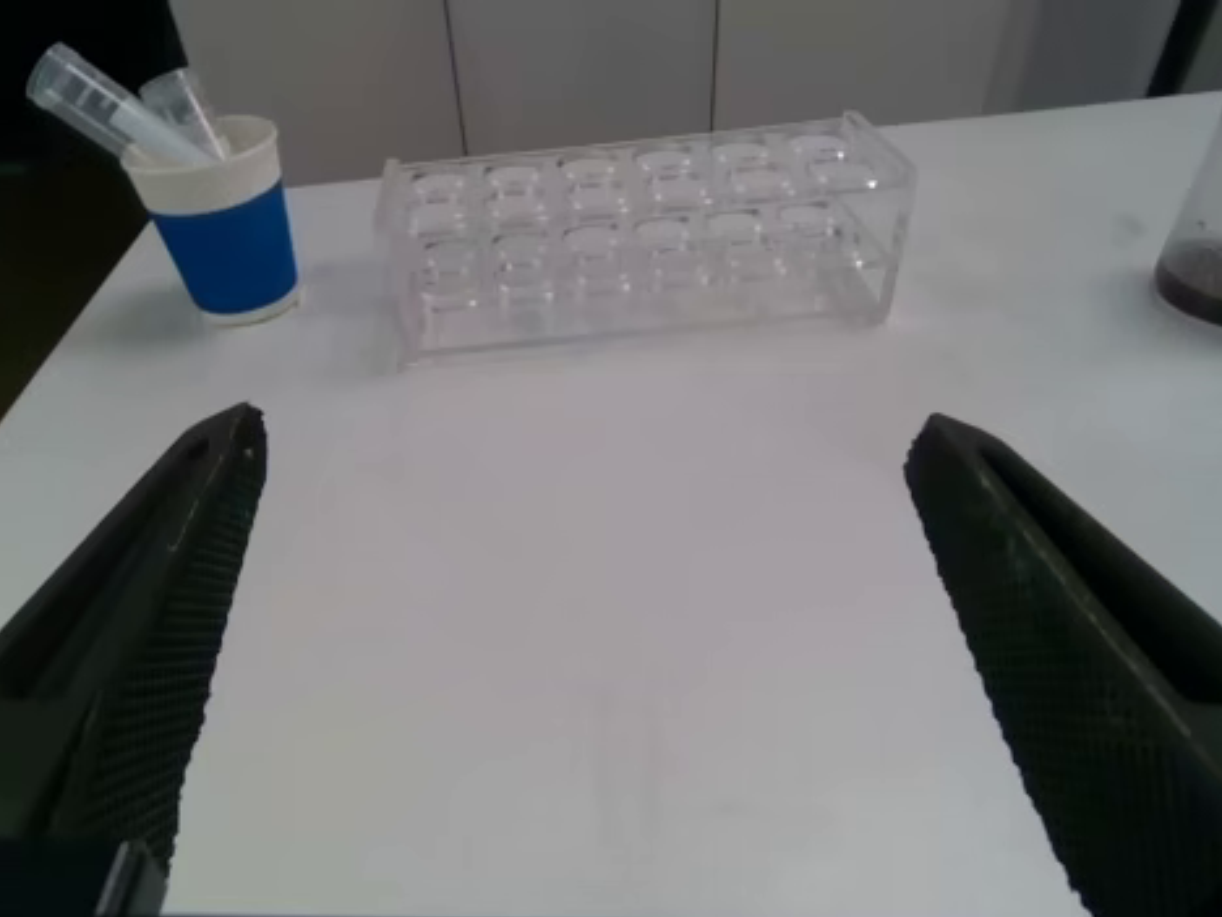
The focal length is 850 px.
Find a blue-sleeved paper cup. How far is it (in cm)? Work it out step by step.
Position in the image: (218, 205)
Opposite edges: (205, 164), (255, 318)
Span in the image = sqrt((255 - 205)**2 + (318 - 164)**2) = 162 px
True span ~ 8.5 cm
Distance = focal length * true span / span in the image = 850 * 8.5 / 162 = 44.6 cm
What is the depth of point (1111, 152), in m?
0.521
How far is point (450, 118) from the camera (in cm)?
134.3
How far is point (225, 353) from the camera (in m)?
0.446
